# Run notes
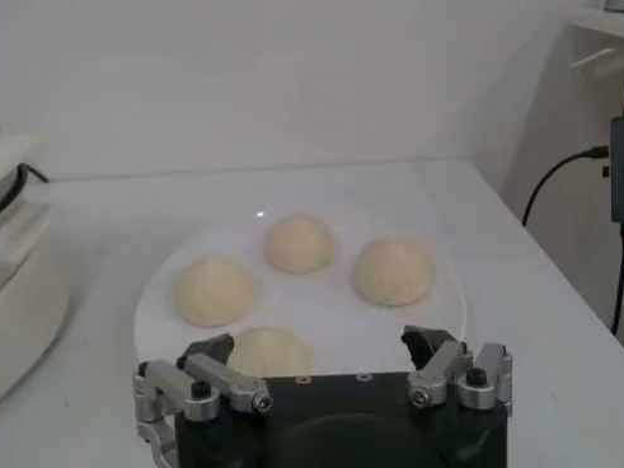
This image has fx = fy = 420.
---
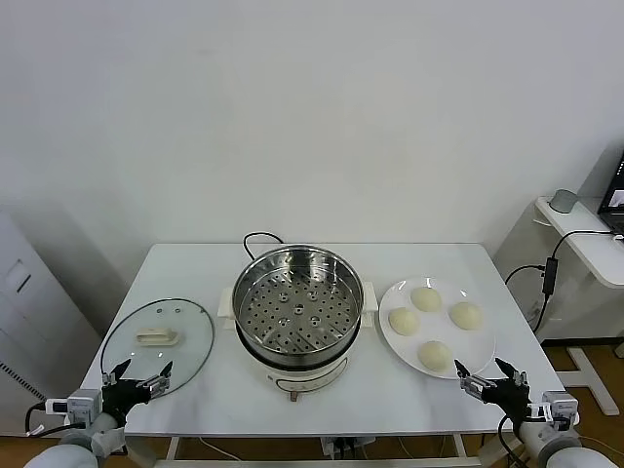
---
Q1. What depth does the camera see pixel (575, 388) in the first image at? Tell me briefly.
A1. It's roughly 33.6 cm from the lens.

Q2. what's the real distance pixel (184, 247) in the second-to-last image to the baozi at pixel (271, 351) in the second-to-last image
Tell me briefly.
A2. Close to 22.4 cm.

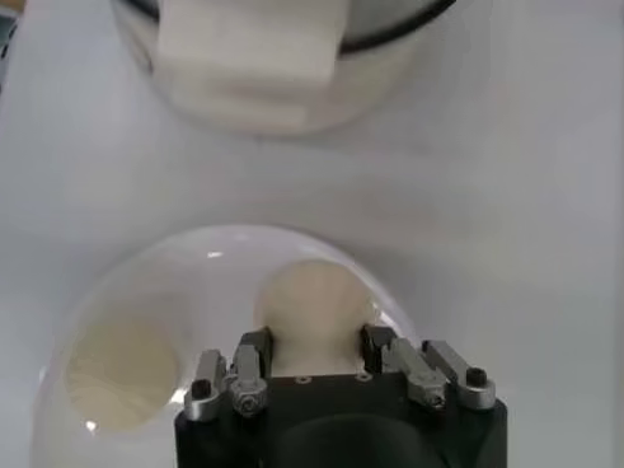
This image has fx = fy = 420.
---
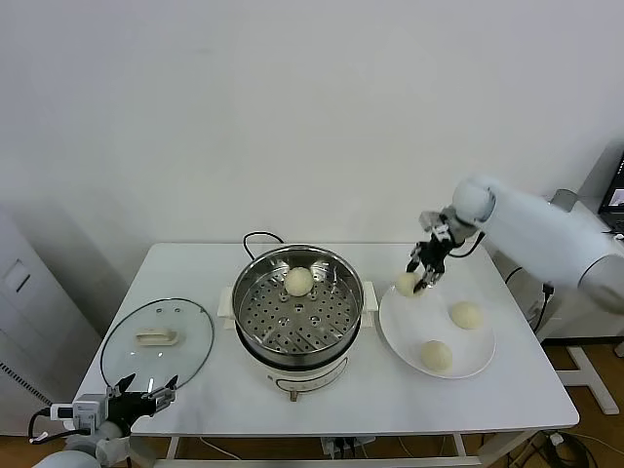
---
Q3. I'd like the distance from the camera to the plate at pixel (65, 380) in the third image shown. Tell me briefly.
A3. Roughly 29.6 cm.

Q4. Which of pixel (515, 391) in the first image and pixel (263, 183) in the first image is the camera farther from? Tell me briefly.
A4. Pixel (263, 183) in the first image is the farther one.

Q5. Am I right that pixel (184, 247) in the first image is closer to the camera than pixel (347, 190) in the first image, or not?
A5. Yes.

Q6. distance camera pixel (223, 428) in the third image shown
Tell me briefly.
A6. Roughly 13.6 cm from the viewpoint.

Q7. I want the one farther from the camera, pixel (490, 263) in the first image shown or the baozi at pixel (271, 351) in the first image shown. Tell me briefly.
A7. Probably pixel (490, 263) in the first image shown.

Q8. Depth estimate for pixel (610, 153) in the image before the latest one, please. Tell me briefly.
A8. 44.3 cm.

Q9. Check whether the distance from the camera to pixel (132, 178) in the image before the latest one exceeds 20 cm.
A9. Yes.

